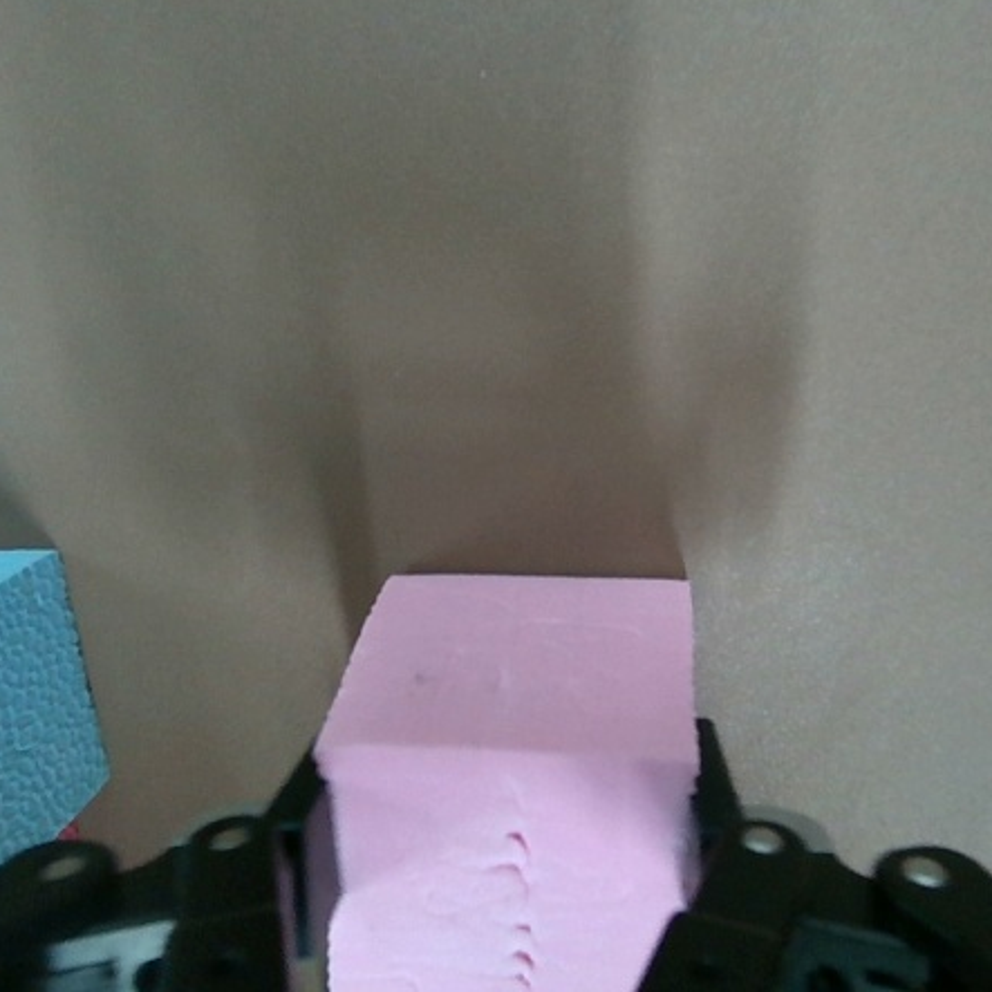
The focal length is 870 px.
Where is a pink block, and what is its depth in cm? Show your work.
Location: (509, 735)
Edges: (330, 783), (693, 783)
Apparent size = 693 − 330 = 363 px
Real size ≈ 5.2 cm
Distance = focal length × real size / apparent size = 870 × 5.2 / 363 = 12.5 cm
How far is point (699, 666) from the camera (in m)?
0.19
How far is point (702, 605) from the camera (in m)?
0.18
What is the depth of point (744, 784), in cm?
19.5
